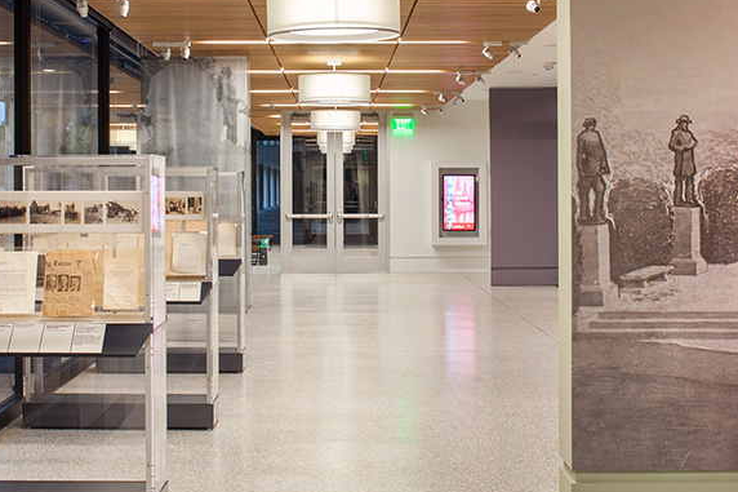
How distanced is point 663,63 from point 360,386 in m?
4.85

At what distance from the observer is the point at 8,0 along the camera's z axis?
25.8 ft

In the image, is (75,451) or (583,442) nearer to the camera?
(583,442)

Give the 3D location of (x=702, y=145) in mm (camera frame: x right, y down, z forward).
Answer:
(1508, -452, 5087)

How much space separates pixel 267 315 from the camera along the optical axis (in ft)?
50.1

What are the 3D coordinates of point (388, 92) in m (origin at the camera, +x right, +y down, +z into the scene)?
(0.31, -2.40, 17.62)

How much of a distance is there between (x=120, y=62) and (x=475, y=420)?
5.97m

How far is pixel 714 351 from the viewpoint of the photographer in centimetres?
510

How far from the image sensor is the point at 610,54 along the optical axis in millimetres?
5080

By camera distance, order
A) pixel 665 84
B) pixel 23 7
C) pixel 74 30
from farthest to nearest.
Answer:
pixel 74 30, pixel 23 7, pixel 665 84

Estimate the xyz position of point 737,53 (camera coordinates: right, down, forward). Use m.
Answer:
(1.66, -0.87, 5.10)

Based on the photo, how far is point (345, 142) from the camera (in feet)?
78.8

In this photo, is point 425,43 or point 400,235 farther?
point 400,235

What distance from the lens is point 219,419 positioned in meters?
7.97

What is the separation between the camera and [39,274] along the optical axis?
203 inches

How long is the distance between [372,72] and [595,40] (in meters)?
9.98

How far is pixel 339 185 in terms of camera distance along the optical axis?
2456 cm

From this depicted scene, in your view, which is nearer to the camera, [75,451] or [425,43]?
[75,451]

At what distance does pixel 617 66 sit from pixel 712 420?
65.8 inches

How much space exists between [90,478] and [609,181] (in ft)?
10.6

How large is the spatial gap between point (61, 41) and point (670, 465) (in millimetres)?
6365

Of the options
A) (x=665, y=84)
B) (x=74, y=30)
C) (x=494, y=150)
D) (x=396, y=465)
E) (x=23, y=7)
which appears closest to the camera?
(x=665, y=84)

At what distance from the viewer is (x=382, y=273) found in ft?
78.7
